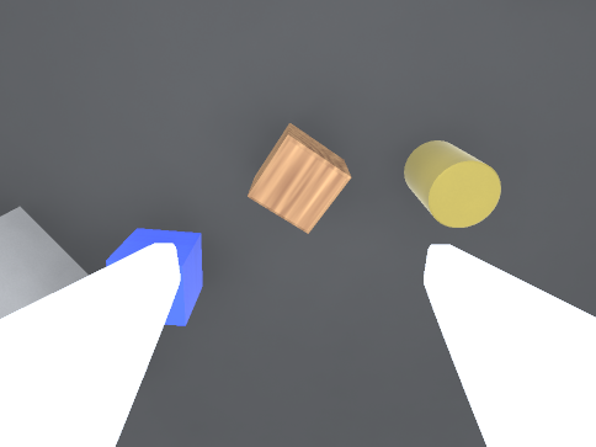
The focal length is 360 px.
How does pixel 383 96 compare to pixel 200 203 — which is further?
pixel 200 203

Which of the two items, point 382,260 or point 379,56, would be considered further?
point 382,260

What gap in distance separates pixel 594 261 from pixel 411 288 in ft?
0.312

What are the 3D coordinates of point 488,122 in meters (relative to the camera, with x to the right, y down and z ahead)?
(0.085, -0.045, 0.162)

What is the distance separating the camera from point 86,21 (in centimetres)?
14.6

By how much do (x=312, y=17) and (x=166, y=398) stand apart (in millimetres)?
232

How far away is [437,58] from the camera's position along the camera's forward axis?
0.151m

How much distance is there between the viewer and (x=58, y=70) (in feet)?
0.505

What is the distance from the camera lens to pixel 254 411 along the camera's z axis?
23.9 cm

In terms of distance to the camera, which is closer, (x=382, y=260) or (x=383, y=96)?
(x=383, y=96)

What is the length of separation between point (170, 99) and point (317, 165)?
2.87 inches

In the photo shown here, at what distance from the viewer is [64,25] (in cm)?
14.7

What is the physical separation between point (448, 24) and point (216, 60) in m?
0.096

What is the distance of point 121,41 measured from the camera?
0.490ft

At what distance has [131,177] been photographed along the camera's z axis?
0.174m

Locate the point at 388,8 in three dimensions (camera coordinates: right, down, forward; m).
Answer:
(0.036, -0.085, 0.144)

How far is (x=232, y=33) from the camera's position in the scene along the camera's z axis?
5.82 inches
